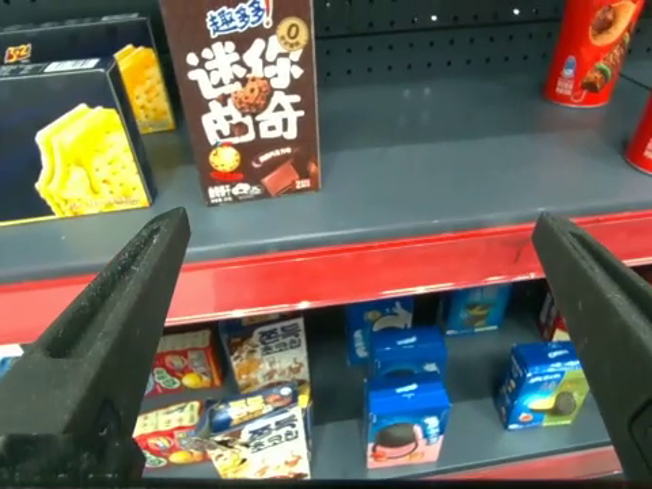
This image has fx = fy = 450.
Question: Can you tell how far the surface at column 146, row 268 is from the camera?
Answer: Roughly 9.9 cm

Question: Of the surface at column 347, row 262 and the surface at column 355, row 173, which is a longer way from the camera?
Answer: The surface at column 355, row 173

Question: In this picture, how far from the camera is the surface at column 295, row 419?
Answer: Roughly 47.7 cm

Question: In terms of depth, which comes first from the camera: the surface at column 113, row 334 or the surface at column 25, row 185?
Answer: The surface at column 113, row 334

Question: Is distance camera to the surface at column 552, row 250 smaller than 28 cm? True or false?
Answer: True

